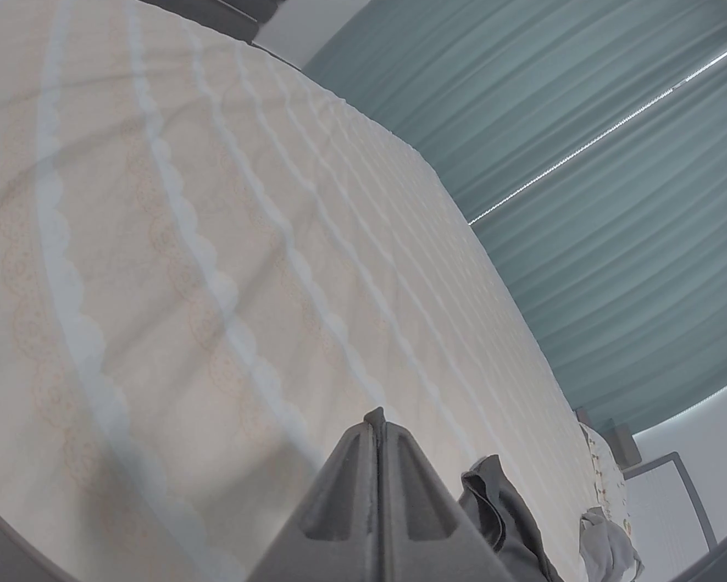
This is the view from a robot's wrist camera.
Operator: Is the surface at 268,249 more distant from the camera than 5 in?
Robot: yes
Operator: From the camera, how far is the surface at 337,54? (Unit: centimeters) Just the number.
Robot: 164.0
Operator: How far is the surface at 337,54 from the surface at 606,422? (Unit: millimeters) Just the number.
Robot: 3046
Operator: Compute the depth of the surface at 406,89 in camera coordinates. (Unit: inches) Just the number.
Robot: 58.9
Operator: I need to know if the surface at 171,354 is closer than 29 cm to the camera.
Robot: yes
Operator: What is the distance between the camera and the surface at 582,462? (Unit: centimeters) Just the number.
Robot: 78.5
